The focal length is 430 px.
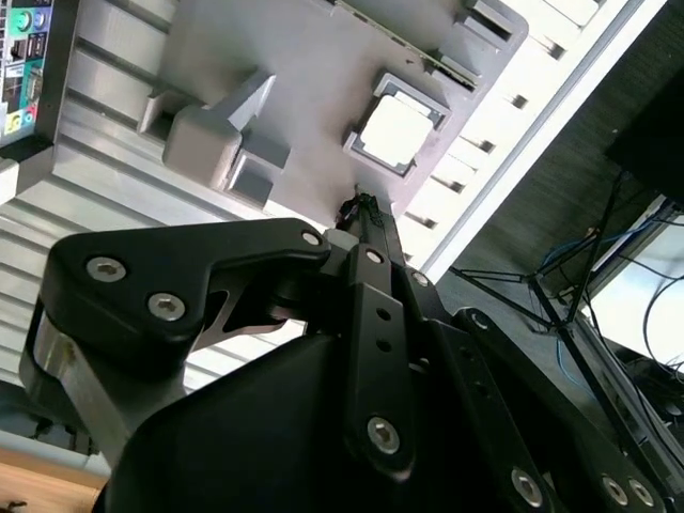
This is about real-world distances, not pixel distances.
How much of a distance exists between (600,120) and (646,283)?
514 millimetres

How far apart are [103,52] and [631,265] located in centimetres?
137.1

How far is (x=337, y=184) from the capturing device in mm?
350

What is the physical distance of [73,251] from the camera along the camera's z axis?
0.246ft

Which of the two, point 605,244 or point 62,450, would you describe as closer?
point 62,450

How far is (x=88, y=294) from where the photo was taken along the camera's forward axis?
2.72 inches

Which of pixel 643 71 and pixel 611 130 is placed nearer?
pixel 643 71

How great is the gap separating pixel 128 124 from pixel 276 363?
1.059ft

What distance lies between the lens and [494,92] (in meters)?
0.314

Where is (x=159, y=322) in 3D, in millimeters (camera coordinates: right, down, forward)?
(-30, 12, 71)

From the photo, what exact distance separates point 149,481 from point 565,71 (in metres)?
0.354

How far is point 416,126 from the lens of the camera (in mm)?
306

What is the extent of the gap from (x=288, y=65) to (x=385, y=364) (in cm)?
27.5

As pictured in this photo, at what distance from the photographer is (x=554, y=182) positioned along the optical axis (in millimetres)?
1208

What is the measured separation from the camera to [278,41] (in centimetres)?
29.3

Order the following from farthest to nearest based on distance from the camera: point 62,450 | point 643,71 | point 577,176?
point 577,176 → point 643,71 → point 62,450

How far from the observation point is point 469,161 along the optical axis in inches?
13.54

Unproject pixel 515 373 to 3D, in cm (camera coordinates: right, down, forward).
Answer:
(4.3, 3.0, 10.4)

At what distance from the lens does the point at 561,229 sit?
4.234ft

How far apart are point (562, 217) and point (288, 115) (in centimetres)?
118.5

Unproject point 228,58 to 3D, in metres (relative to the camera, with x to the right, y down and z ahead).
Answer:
(-0.080, -0.139, 0.300)

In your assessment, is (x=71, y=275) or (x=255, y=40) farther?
(x=255, y=40)

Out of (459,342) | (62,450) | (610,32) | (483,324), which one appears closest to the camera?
(459,342)
